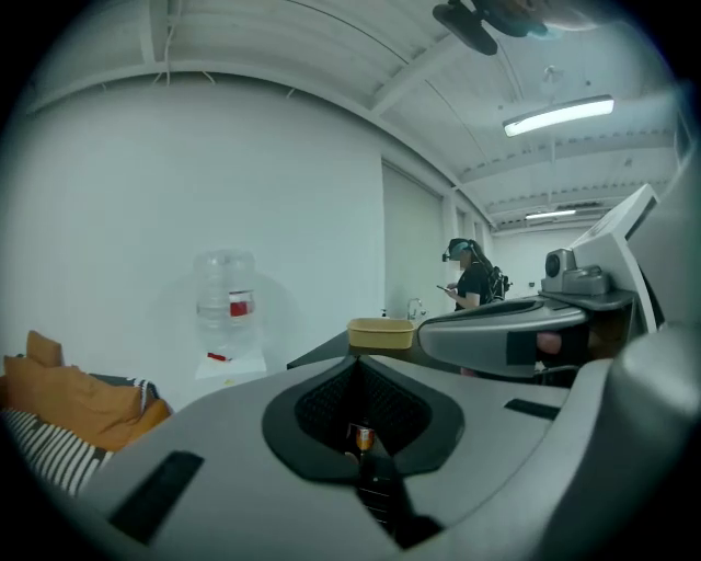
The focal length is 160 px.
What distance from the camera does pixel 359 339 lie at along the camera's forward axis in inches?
14.92

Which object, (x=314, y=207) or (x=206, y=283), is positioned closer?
(x=206, y=283)

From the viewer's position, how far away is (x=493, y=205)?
2.877 metres

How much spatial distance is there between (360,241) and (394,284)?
64.9 centimetres

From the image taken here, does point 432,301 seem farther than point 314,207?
Yes

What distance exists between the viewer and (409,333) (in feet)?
1.186

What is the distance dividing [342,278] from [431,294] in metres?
1.479

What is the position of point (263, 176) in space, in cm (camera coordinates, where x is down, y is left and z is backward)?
(-60.4, 53.5, -83.7)

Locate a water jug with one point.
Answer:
(227, 289)

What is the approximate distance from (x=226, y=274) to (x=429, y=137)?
235.2cm

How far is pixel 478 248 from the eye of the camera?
109.6 centimetres

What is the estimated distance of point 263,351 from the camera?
842 millimetres

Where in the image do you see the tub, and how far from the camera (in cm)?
(381, 331), 36.6 cm

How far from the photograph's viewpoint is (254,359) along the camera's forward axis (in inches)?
24.35

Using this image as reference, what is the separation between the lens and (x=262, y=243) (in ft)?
2.804

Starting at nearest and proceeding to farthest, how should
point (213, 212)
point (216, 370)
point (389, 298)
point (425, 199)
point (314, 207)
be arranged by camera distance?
point (216, 370), point (213, 212), point (314, 207), point (389, 298), point (425, 199)

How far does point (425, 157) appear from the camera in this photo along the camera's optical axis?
164.1 centimetres

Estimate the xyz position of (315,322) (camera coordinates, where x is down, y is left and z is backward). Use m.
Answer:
(0.296, 0.234, -1.034)

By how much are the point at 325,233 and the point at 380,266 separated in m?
0.535
